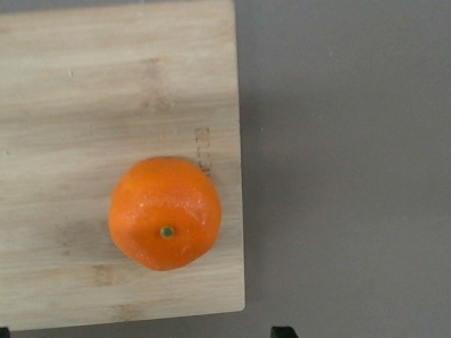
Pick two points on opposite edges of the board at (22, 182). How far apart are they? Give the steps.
True size ≈ 23.6 cm
Edge pixels: (9, 16), (35, 327)
Size in the image = sqrt((35 - 9)^2 + (327 - 16)^2) = 312 px
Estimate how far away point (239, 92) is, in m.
0.311
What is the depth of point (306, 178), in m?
0.334
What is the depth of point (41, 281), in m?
0.340
